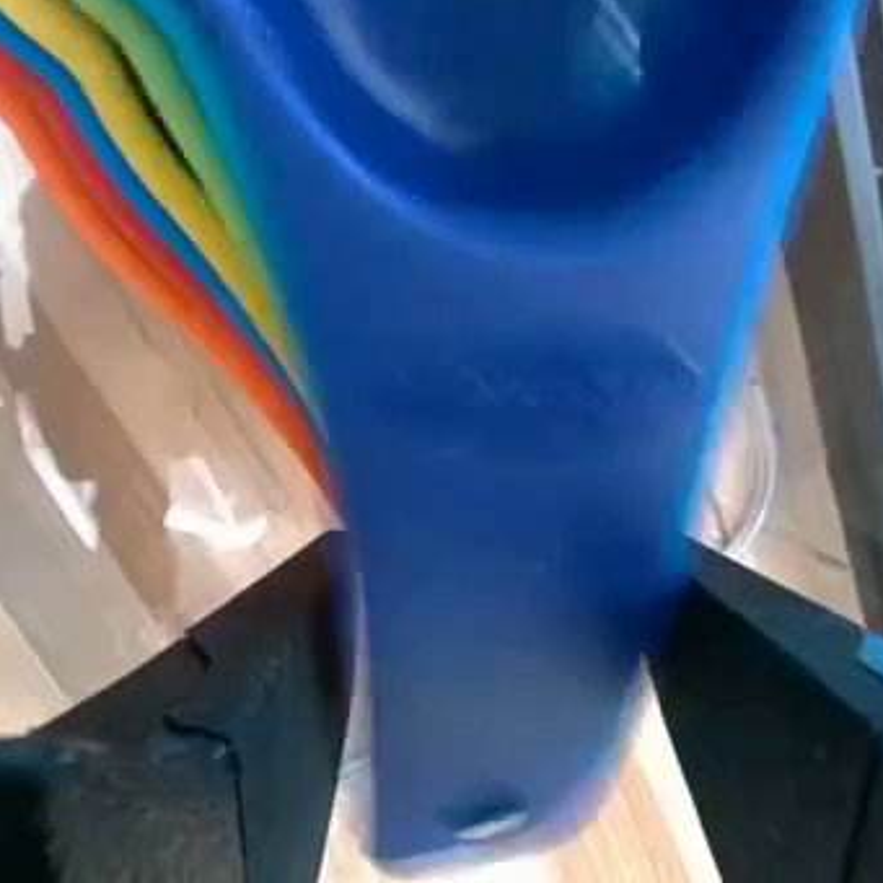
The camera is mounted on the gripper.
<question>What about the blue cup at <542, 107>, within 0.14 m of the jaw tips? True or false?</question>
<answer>true</answer>
